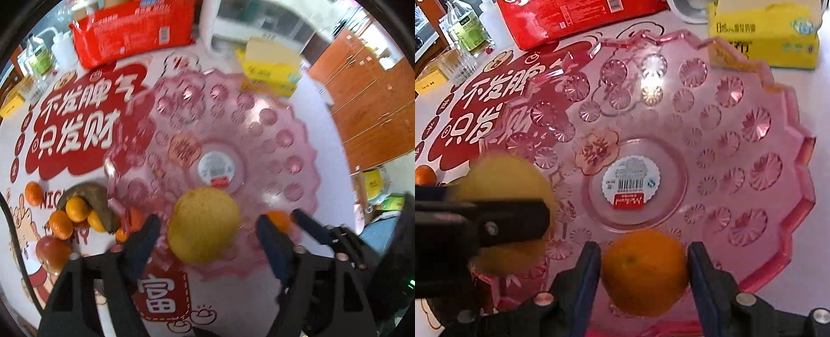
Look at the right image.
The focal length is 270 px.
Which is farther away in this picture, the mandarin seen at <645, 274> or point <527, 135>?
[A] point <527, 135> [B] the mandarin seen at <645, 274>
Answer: [A] point <527, 135>
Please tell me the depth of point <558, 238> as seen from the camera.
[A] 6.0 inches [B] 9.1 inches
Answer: [B] 9.1 inches
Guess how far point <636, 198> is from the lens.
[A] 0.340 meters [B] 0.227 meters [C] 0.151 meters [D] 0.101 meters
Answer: [B] 0.227 meters
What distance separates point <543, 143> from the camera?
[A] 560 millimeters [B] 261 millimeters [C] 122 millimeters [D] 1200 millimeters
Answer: [B] 261 millimeters
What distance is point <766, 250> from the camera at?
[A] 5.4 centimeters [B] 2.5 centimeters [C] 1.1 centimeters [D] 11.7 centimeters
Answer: [D] 11.7 centimeters
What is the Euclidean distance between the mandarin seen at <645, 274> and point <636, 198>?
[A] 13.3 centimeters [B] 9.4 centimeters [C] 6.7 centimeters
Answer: [A] 13.3 centimeters
